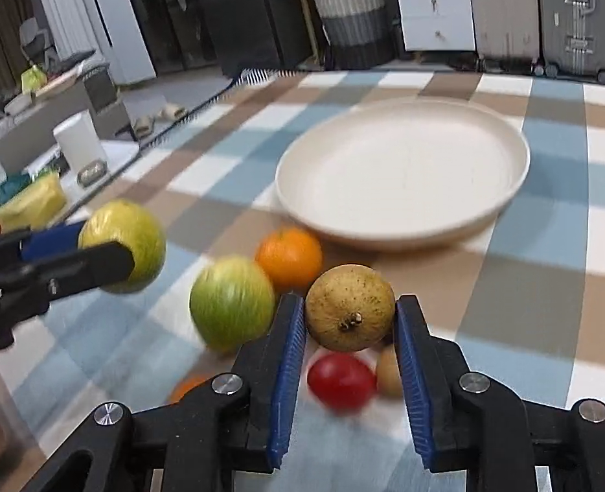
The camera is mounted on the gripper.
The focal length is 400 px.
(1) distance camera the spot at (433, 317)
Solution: 208 mm
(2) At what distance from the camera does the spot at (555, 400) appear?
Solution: 149 mm
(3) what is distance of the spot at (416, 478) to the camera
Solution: 147 mm
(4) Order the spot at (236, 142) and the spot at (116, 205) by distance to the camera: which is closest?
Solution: The spot at (116, 205)
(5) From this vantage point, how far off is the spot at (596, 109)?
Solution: 315 mm
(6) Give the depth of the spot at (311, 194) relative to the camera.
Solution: 321 mm
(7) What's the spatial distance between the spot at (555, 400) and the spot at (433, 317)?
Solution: 82 mm
